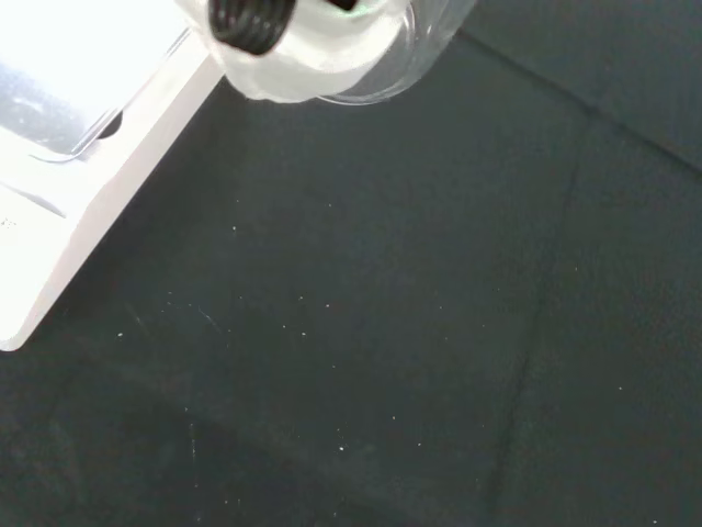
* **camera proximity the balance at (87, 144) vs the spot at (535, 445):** the balance at (87, 144)
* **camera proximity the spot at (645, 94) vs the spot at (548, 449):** the spot at (548, 449)
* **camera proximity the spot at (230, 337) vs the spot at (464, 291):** the spot at (230, 337)
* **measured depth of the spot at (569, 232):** 472 mm
